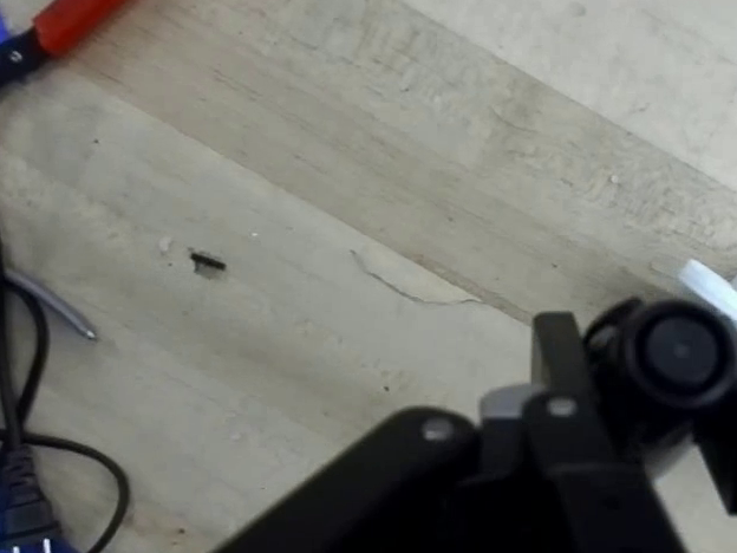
From the camera's viewpoint, the closer of pixel 324,32 and pixel 399,448 is pixel 399,448.
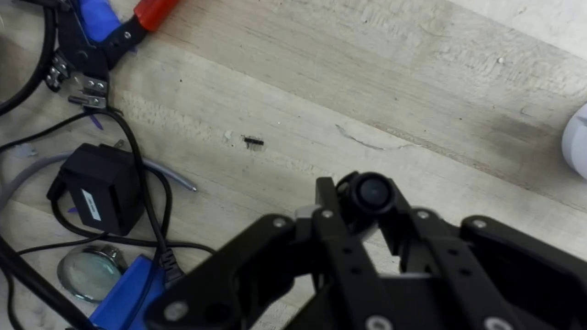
From the camera's viewpoint, the closer of pixel 149,165 and pixel 500,88 is pixel 500,88.
